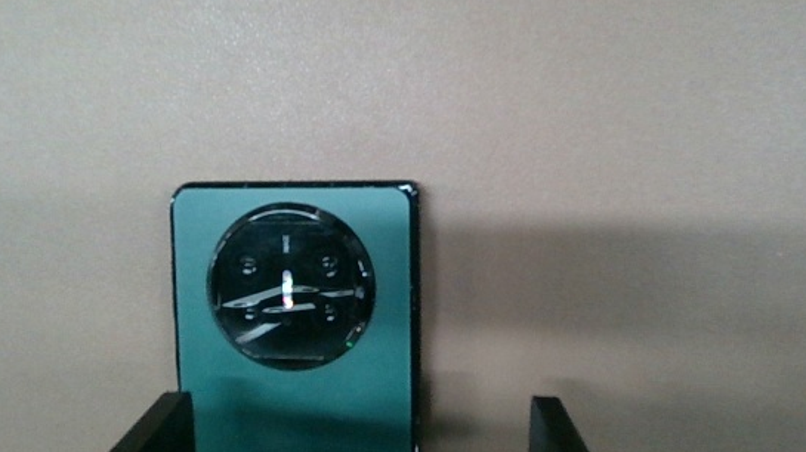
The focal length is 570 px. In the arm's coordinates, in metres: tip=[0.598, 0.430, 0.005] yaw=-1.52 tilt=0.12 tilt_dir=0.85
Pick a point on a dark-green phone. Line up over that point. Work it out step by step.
Dark-green phone: pixel (297, 362)
Where the gripper would land: (366, 409)
Error right in the picture ~ -0.019 m
Error up in the picture ~ 0.015 m
Picture right, in the arm's axes = (cos(yaw), sin(yaw)) = (cos(-1.52), sin(-1.52)) = (0.051, -0.999)
Picture up, in the arm's axes = (-sin(yaw), cos(yaw)) = (0.999, 0.051)
Move = error right * picture right + error up * picture up = -0.019 * (0.051, -0.999) + 0.015 * (0.999, 0.051) = (0.014, 0.020) m
Goal = tip + move = (0.598, 0.430) + (0.014, 0.020) = (0.612, 0.450) m
Distance to move = sqrt(0.014**2 + 0.020**2) = 0.024 m
Lined up before the move (within 0.02 m)? 0.024 >= 0.02, so no
